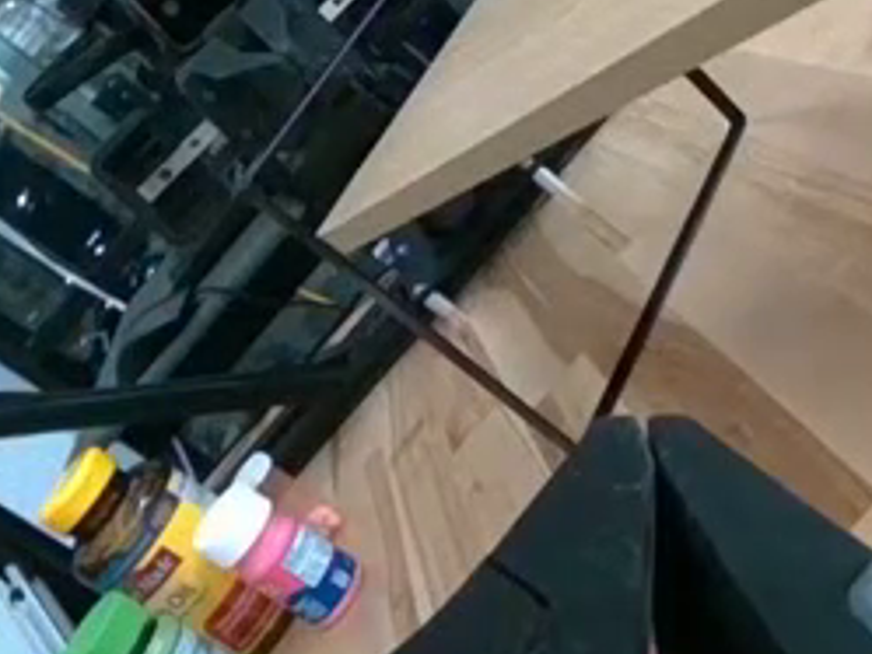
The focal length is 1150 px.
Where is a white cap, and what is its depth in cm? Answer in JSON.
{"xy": [236, 515], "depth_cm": 57.5}
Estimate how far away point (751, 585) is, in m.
0.07
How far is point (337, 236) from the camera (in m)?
0.42
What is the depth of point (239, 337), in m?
1.14
